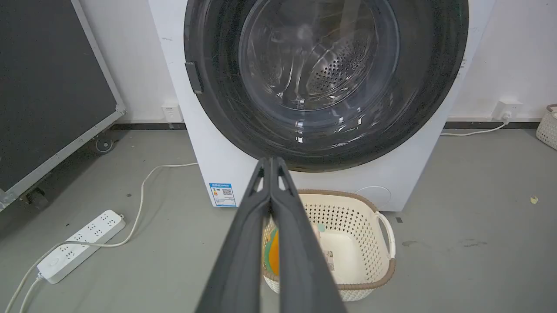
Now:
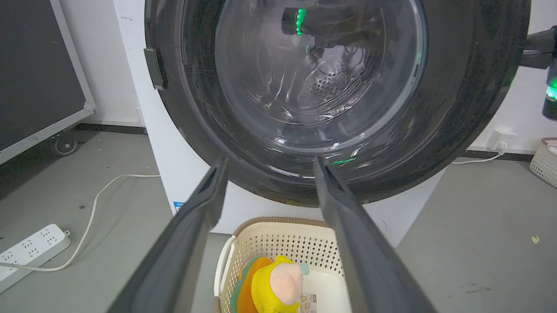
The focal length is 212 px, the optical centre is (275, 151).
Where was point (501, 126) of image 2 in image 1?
[505, 96]
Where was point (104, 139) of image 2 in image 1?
[135, 137]
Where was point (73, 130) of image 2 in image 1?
[109, 131]
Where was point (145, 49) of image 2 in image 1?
[186, 63]
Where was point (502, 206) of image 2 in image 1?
[505, 172]
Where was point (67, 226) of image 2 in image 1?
[120, 211]
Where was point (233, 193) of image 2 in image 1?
hidden
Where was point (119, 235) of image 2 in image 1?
[165, 215]
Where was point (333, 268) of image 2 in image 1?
[345, 230]
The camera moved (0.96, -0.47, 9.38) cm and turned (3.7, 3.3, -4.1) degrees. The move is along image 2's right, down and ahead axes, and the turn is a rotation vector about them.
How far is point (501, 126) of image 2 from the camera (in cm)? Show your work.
In image 1: (505, 96)
Lens distortion: too large to triangulate
Depth by eye ≈ 89.9 cm
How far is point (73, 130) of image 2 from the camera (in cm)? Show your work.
In image 1: (109, 131)
Lens distortion: too large to triangulate
Depth by eye ≈ 97.8 cm
